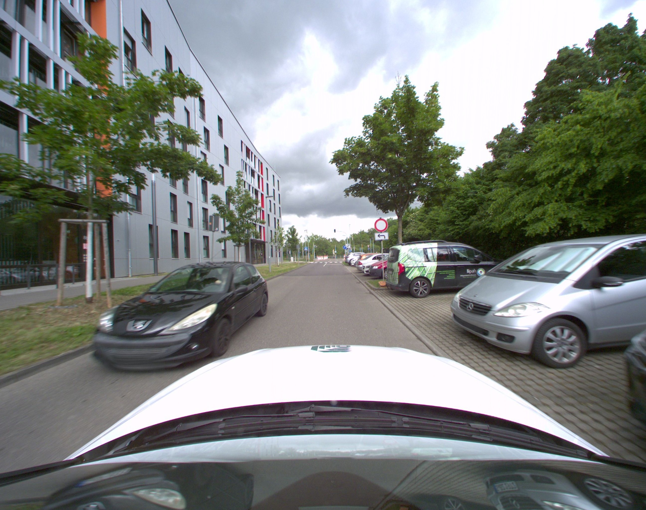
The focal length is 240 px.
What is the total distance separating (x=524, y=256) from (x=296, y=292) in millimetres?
7631

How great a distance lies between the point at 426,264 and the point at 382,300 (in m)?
1.88

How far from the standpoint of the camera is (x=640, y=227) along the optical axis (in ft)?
29.3

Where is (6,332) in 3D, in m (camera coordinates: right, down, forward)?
(-5.29, 1.29, 3.98)

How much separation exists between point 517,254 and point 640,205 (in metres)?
9.35

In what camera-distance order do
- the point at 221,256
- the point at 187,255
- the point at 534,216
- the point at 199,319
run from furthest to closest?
the point at 221,256, the point at 187,255, the point at 534,216, the point at 199,319

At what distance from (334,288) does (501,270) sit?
24.4ft

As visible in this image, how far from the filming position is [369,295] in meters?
8.95

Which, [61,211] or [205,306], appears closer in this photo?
[205,306]

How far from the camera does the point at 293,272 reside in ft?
73.9

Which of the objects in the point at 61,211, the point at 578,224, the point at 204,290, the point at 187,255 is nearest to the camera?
the point at 204,290

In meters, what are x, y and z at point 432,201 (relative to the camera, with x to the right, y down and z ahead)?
(5.43, -2.65, 12.48)

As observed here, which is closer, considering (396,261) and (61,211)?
(396,261)

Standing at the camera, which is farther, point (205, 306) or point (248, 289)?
point (248, 289)

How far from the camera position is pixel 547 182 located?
10.9 m

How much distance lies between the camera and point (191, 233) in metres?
22.0

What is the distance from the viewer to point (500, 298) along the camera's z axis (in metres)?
3.45

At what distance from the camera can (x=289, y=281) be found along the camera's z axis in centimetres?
1435

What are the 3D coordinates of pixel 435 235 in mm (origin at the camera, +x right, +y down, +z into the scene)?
(11180, -1857, 24969)

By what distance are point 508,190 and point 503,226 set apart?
208cm

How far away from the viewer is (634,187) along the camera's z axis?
30.3 feet

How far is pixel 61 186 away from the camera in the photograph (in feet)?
16.5

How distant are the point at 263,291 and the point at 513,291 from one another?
16.8 feet
